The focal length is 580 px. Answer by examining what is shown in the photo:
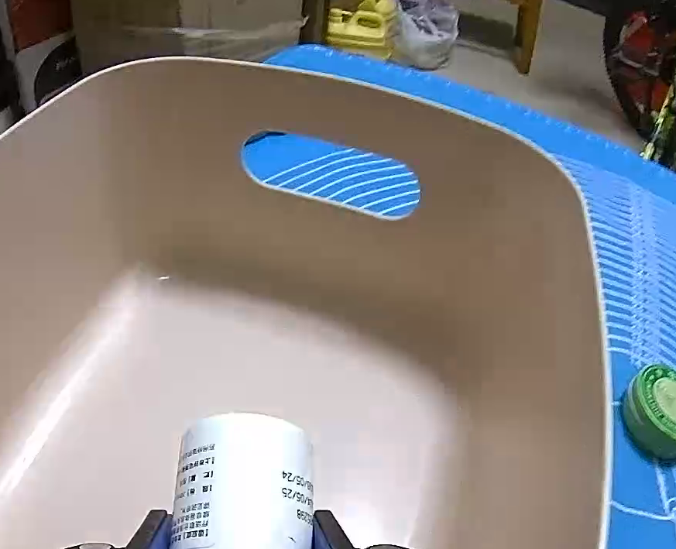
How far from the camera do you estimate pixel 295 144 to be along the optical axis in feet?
1.360

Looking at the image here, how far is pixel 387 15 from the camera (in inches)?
60.17

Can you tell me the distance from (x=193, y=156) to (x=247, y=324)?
0.287 feet

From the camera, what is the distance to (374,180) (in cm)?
39.1

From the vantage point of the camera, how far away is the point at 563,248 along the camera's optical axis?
18.6 centimetres

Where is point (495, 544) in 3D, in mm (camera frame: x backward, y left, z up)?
(-162, -52, -81)

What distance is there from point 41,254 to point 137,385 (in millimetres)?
76

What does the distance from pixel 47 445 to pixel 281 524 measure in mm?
154

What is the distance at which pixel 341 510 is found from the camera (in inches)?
8.69

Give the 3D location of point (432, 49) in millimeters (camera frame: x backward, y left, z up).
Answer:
(-1642, -299, 682)

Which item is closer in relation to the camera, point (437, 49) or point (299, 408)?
point (299, 408)

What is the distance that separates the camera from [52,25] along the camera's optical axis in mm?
886

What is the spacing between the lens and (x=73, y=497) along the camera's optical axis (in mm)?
205

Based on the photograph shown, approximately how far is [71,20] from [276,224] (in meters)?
0.900

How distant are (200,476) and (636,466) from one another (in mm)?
232

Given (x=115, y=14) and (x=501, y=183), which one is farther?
(x=115, y=14)

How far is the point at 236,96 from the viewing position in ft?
0.790

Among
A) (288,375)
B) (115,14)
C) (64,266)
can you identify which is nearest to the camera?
(64,266)

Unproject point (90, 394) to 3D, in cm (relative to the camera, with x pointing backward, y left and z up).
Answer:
(-24.2, 11.2, -5.3)

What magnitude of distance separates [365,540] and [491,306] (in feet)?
0.360

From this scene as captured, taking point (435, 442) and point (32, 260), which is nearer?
point (32, 260)

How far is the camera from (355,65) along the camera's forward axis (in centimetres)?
53.8

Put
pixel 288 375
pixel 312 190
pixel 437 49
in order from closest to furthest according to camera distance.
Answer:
pixel 288 375 → pixel 312 190 → pixel 437 49
